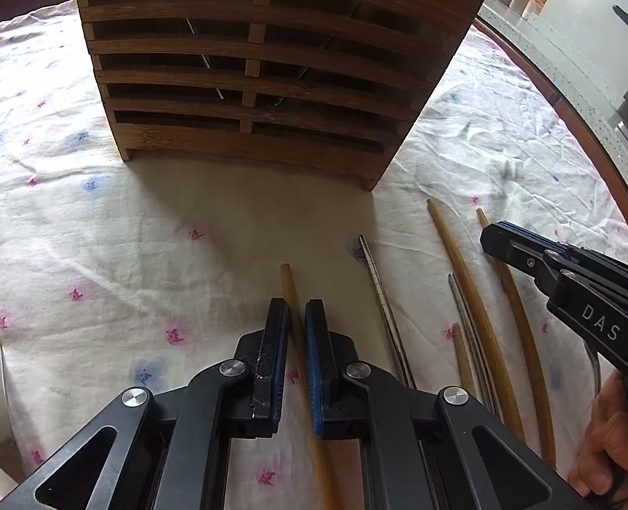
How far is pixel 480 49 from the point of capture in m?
0.355

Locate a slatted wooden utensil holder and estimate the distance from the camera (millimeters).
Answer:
[267, 60], 99 millimeters

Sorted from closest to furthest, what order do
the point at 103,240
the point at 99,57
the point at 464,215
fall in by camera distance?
the point at 99,57 < the point at 103,240 < the point at 464,215

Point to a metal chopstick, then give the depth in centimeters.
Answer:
(375, 277), 14.4 centimeters

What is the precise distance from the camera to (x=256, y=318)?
123mm

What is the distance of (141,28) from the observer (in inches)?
3.22

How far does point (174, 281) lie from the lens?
0.395 ft

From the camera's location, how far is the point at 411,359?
131 mm

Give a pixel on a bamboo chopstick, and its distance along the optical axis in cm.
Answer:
(290, 287), 13.1 cm

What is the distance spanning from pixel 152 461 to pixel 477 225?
0.637ft

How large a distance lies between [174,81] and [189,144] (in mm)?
37

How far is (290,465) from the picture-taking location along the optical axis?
3.95 inches

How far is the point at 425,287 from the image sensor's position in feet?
0.489

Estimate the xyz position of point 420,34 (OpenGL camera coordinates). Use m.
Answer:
(0.039, 0.076, -0.088)

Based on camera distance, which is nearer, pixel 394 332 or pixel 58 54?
pixel 394 332

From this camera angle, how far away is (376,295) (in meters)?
0.141

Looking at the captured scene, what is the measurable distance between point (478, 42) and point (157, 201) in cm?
50.2

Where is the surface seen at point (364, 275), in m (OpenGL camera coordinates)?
(0.023, -0.010, -0.144)

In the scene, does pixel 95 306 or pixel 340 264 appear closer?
pixel 95 306

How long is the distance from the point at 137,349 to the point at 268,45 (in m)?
0.122
